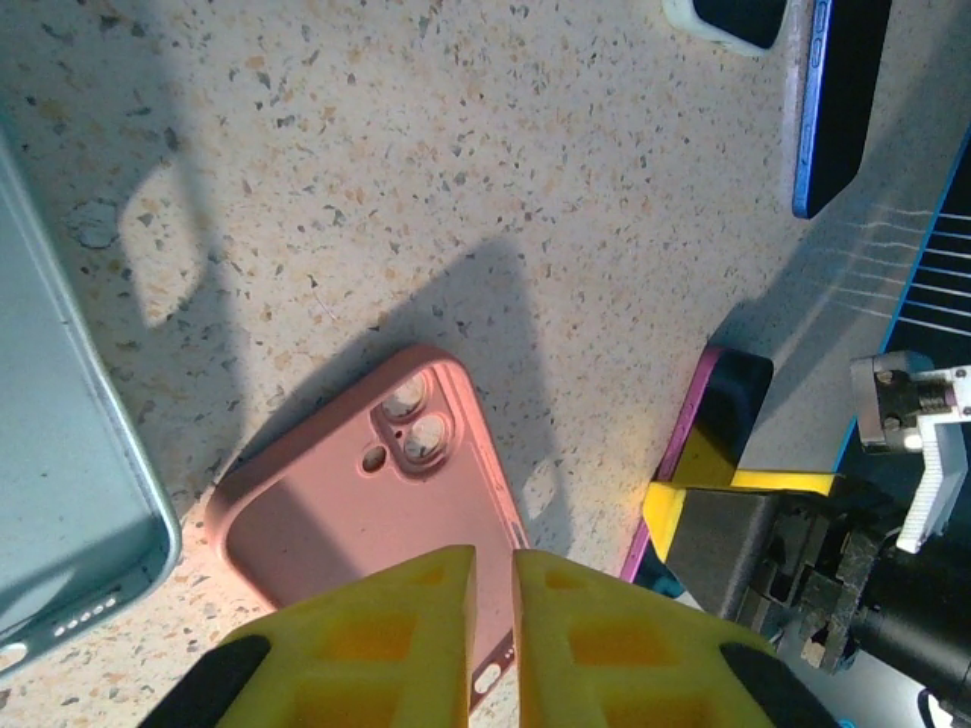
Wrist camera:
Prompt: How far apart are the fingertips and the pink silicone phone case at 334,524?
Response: 7.6 centimetres.

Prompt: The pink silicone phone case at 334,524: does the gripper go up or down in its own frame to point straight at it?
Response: Down.

